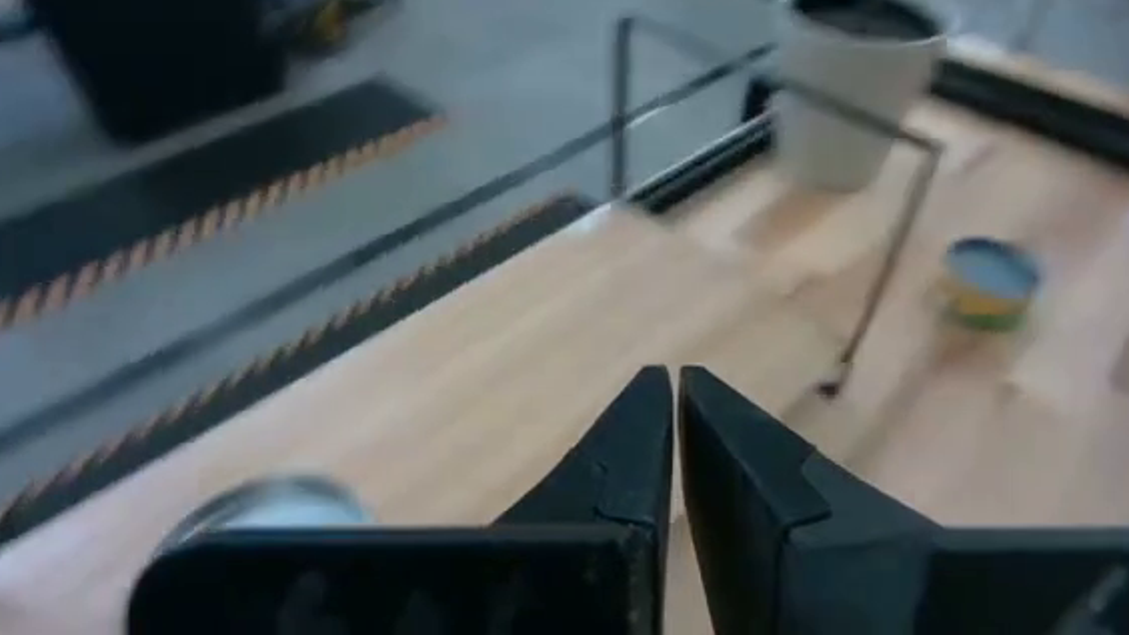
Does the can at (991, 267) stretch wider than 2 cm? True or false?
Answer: True.
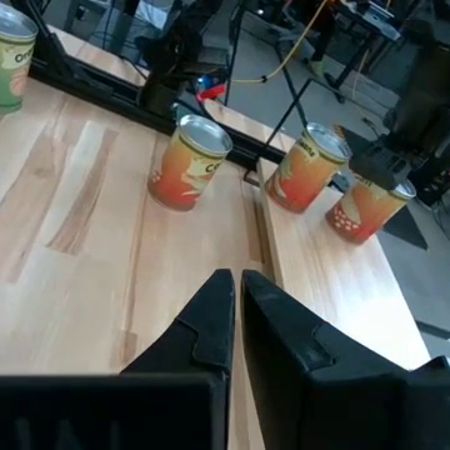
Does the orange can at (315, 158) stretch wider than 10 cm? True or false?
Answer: False.
